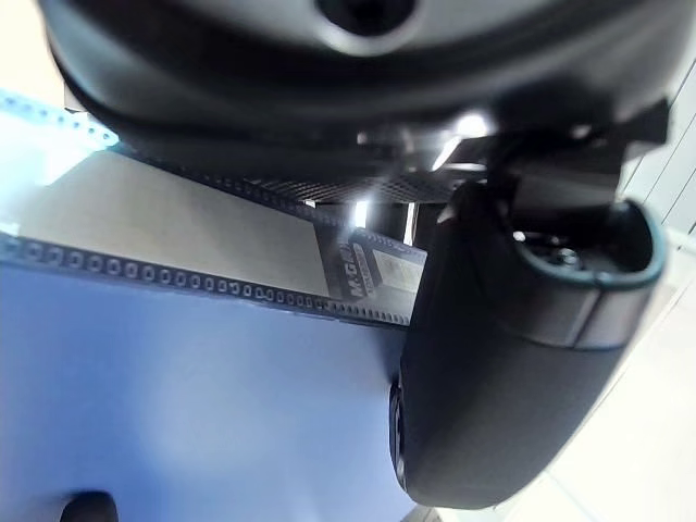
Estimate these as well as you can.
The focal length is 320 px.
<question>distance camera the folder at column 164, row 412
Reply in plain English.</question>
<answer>The camera is separated from the folder at column 164, row 412 by 2.9 inches.</answer>
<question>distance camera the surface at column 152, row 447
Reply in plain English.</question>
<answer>The camera is separated from the surface at column 152, row 447 by 3.1 inches.</answer>
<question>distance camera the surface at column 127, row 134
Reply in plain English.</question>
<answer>The camera is separated from the surface at column 127, row 134 by 2.2 inches.</answer>
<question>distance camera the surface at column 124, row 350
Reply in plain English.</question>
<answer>The camera is separated from the surface at column 124, row 350 by 2.5 inches.</answer>
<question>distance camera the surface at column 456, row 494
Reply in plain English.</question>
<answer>The camera is separated from the surface at column 456, row 494 by 2.7 inches.</answer>
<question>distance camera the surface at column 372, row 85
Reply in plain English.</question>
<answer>The camera is separated from the surface at column 372, row 85 by 1.6 inches.</answer>
